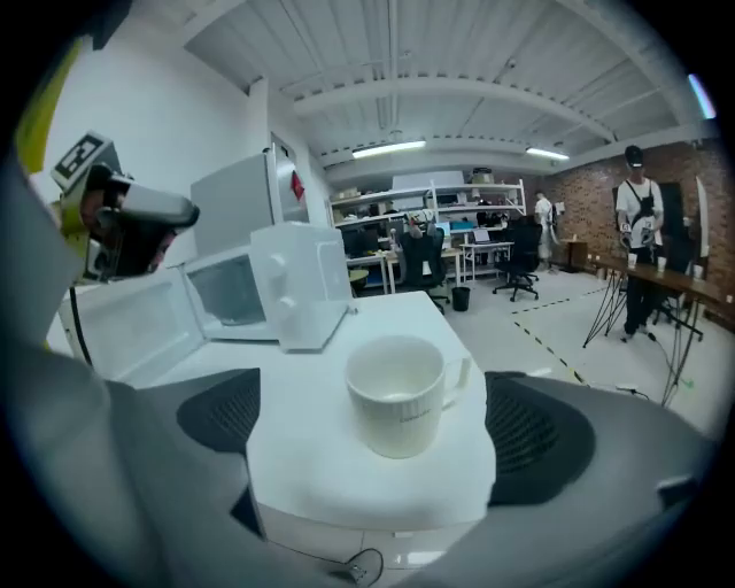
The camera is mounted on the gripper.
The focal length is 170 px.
Operator: Would you say the spot at (435, 268) or the spot at (232, 226) is farther from the camera?
Robot: The spot at (435, 268) is the more distant one.
Operator: I'd like the distance from the camera to the spot at (237, 193).
Robot: The camera is 64 centimeters from the spot at (237, 193).
Operator: At what distance from the camera does the spot at (303, 316) appear?
Robot: I'd say 31 centimeters.
Operator: How far does the camera sit from the spot at (477, 146)?
Robot: About 249 centimeters from the camera.
Operator: Depth to the spot at (391, 165), please.
Robot: Maybe 319 centimeters.
Operator: what is distance of the spot at (230, 227) to the camera
Robot: Roughly 67 centimeters.
